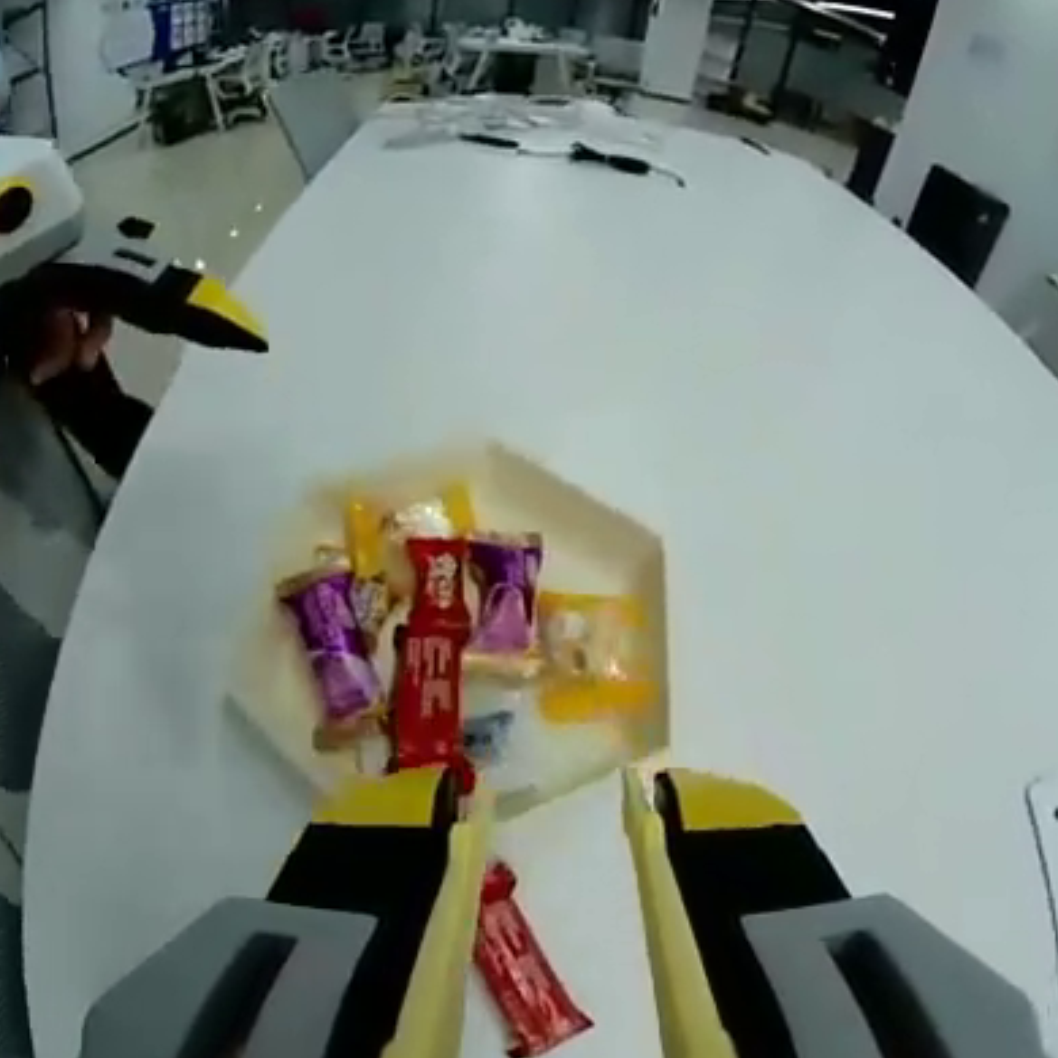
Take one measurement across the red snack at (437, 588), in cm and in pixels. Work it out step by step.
Actual size ~ 4.5 cm
Endpoints: (436, 537), (439, 627)
Size in pixels = sqrt((439 - 436)**2 + (627 - 537)**2) = 90 px
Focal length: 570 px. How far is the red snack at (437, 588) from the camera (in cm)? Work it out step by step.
Depth = focal length * actual size / size in pixels = 570 * 4.5 / 90 = 28.5 cm
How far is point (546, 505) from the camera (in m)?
0.320
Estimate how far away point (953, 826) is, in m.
0.233
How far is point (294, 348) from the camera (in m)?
0.415
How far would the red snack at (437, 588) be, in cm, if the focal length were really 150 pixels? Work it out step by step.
Depth = focal length * actual size / size in pixels = 150 * 4.5 / 90 = 7.5 cm
